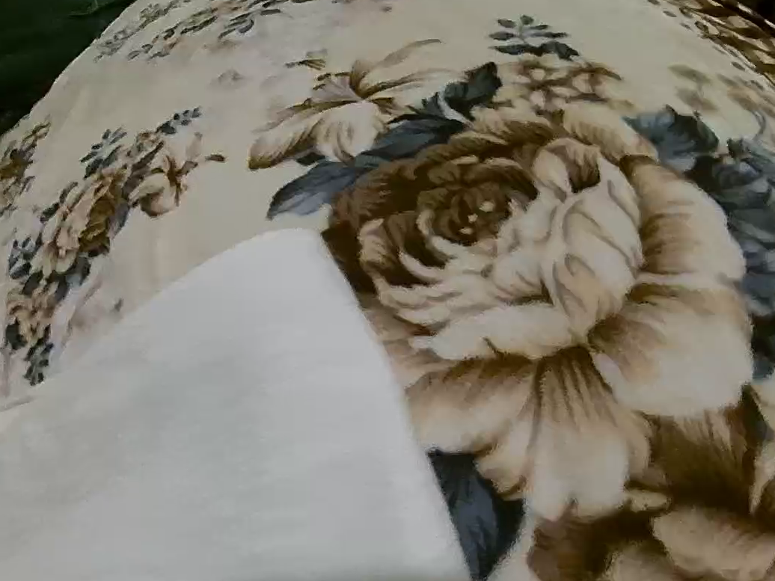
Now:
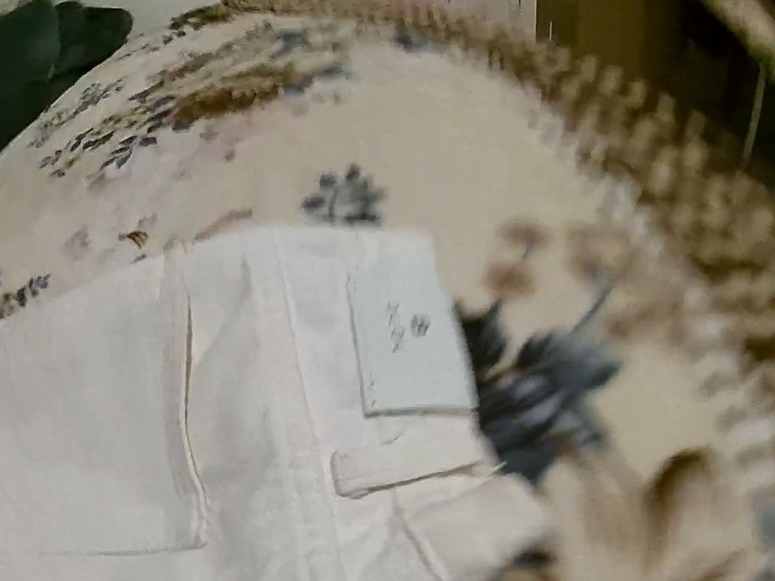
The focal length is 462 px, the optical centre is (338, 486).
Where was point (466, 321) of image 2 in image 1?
[680, 118]
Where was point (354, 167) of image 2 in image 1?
[527, 17]
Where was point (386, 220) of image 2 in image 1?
[580, 50]
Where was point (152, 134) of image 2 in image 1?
[270, 7]
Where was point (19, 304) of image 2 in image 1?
[164, 137]
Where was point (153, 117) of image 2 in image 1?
out of view
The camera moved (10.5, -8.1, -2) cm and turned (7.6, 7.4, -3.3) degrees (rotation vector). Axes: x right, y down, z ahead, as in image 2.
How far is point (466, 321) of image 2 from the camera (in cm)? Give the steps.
Same point in image 1: (680, 118)
Lens distortion: too large to triangulate
Depth by eye ≈ 18.5 cm
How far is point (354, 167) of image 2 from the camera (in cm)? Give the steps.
Same point in image 1: (527, 17)
Lens distortion: too large to triangulate
Depth by eye ≈ 23.0 cm
